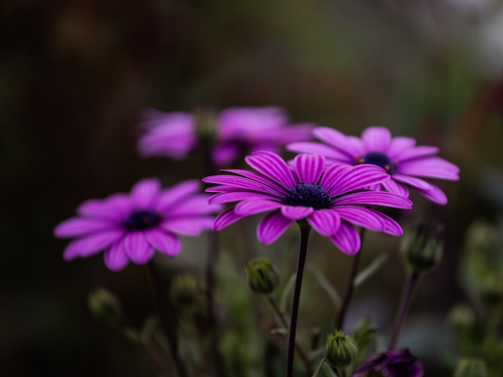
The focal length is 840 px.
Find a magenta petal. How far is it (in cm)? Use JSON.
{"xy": [374, 199], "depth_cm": 23.4}
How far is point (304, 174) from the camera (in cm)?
25.4
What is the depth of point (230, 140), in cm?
34.2
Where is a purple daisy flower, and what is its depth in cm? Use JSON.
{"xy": [307, 198], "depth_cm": 24.3}
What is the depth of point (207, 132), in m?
0.316
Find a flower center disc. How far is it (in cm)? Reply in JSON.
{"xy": [308, 196], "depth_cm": 24.4}
